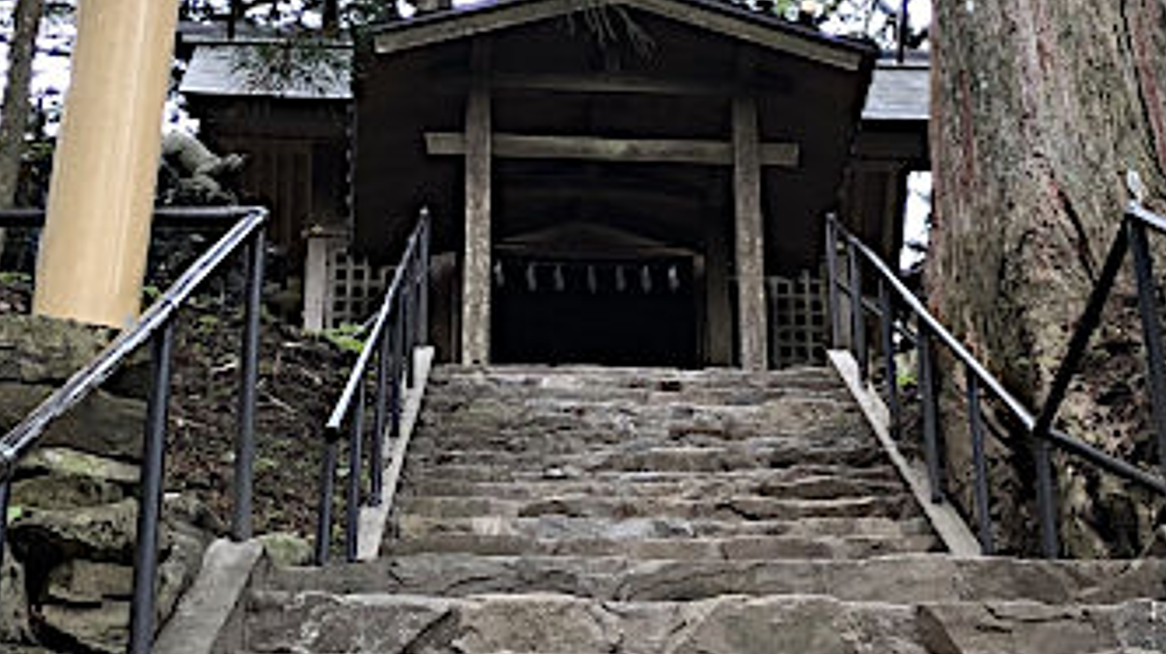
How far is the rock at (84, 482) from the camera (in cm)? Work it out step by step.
Edges: (14, 483), (140, 485)
Actual size: about 26.0 cm
Apparent size = sqrt((140 - 14)^2 + (485 - 483)^2) = 126 px
Focal length: about 2260 px
Distance = focal length * actual size / apparent size = 2260 * 26.0 / 126 = 466.3 cm
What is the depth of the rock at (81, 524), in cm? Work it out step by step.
Edges: (10, 522), (135, 530)
Actual size: about 24.8 cm
Apparent size = sqrt((135 - 10)^2 + (530 - 522)^2) = 125 px
Distance = focal length * actual size / apparent size = 2260 * 24.8 / 125 = 448.4 cm
